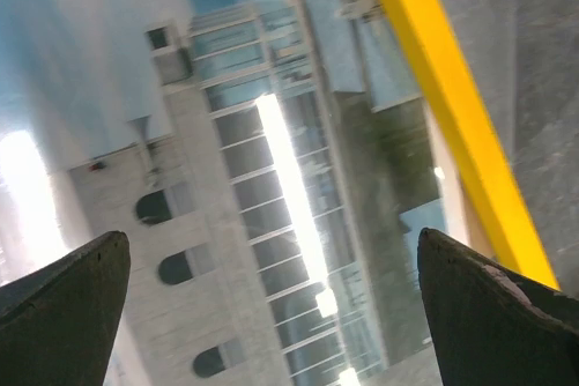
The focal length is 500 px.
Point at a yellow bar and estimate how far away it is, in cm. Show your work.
Location: (454, 116)
Opposite edges: (428, 100), (473, 80)
Span in pixels = sqrt((473 - 428)^2 + (100 - 80)^2) = 49 px
Actual span ≈ 2.7 cm
Distance from the camera = focal length * actual span / span in pixels = 500 * 2.7 / 49 = 27.6 cm
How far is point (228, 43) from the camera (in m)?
0.25
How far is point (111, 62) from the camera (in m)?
0.23
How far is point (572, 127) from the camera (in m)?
0.34
